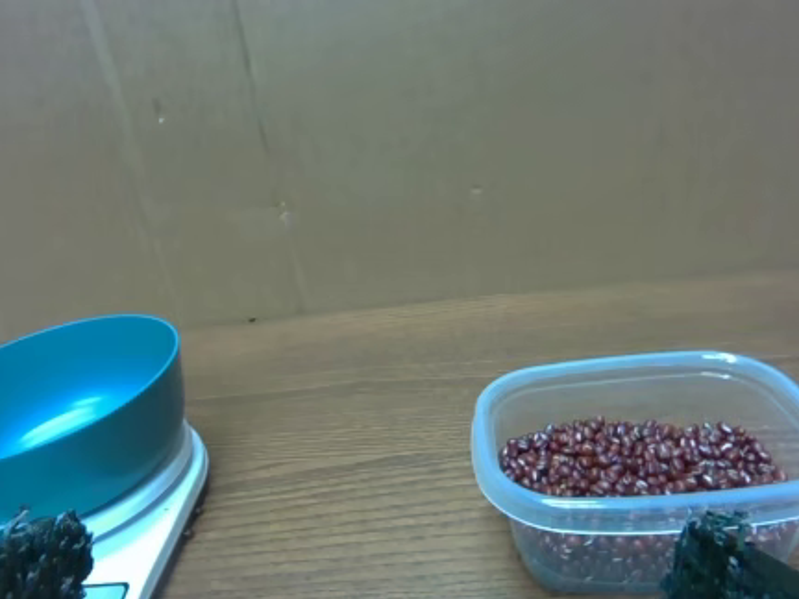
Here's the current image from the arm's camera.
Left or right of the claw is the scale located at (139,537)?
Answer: left
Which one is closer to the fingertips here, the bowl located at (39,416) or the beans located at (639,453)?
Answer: the beans
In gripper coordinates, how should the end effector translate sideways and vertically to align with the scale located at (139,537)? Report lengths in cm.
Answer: left by 14.1 centimeters and down by 17.8 centimeters
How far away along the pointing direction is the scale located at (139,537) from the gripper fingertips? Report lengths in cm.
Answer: 18.9 centimeters
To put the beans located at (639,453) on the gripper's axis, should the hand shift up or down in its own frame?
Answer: down
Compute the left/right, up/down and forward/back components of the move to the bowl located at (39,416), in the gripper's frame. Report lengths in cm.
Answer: left by 24.5 centimeters, down by 16.0 centimeters and forward by 28.6 centimeters
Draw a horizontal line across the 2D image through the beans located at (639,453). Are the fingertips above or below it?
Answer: below
